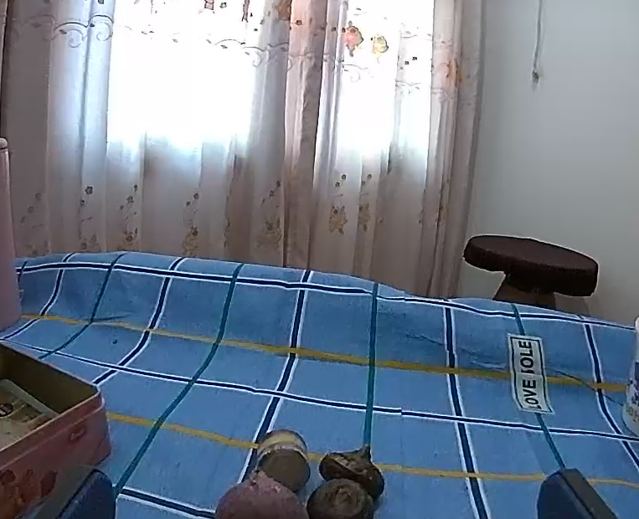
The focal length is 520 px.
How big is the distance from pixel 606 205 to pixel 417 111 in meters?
1.037

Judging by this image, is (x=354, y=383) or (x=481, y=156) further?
(x=481, y=156)

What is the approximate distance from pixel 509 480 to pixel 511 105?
8.317 feet

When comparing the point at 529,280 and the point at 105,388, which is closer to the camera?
the point at 105,388

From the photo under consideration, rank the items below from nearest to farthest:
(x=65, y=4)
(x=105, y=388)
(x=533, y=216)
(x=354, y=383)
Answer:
(x=105, y=388)
(x=354, y=383)
(x=65, y=4)
(x=533, y=216)

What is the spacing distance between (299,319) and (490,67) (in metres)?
2.474

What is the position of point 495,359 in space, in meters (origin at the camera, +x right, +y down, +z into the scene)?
(0.172, 0.095, 0.475)

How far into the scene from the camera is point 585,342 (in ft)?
1.569

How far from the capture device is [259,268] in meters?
0.579

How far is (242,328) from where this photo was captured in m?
0.523

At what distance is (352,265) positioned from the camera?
2.029 meters

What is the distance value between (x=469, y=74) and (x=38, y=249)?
210.4 centimetres

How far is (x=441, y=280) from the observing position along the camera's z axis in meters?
2.579

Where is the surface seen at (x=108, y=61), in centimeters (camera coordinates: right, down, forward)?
(-51.1, -49.8, 112.3)

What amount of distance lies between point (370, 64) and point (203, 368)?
1.719 meters

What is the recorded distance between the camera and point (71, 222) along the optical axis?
1163mm

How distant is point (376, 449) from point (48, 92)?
1089 millimetres

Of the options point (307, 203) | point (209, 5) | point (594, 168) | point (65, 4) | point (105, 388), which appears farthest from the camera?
point (594, 168)

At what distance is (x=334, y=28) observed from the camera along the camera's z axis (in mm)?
1675

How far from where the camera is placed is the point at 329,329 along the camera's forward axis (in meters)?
0.513

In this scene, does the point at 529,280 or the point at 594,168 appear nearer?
the point at 529,280

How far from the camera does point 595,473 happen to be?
32.5 cm

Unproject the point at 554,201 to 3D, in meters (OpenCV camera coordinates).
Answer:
(1.187, -0.321, 2.412)
